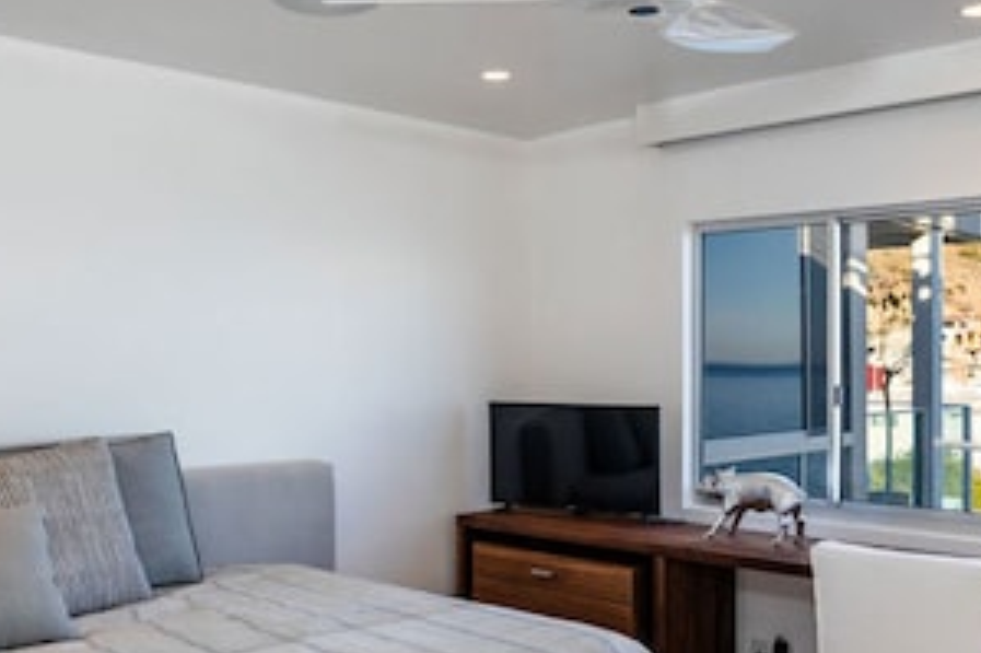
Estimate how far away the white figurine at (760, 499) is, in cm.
398.8
